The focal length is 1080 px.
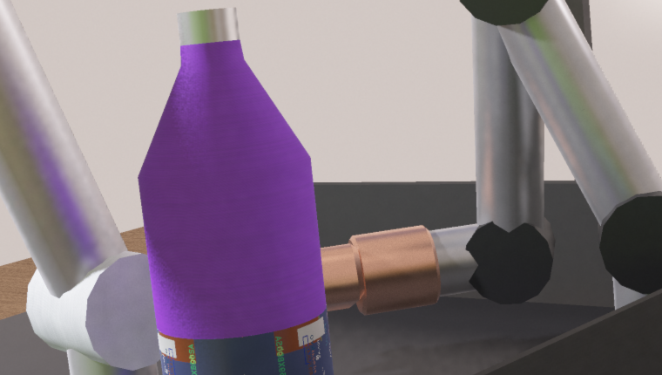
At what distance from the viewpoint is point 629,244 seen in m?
0.779

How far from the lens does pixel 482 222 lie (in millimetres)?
896

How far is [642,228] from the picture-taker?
0.776 m

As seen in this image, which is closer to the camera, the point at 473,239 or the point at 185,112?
the point at 185,112

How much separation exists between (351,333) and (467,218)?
227mm

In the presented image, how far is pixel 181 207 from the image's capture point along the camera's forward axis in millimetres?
513

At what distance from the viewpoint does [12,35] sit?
0.606 m

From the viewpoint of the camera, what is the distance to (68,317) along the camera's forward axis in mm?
644

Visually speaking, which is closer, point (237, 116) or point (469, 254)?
point (237, 116)

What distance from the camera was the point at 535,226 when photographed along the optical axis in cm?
88.5

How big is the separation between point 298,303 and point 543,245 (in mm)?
398

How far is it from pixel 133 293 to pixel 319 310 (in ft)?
0.504

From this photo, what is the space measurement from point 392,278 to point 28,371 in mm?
406

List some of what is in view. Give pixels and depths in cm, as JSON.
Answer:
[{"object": "bottle", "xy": [232, 231], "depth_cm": 51.1}]

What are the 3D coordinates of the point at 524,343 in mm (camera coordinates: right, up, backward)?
(177, -142, -988)

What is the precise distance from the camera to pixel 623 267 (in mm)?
783

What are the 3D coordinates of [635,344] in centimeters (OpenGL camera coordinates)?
(17.8, -9.1, -63.3)

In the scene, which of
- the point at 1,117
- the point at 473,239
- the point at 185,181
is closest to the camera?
the point at 185,181
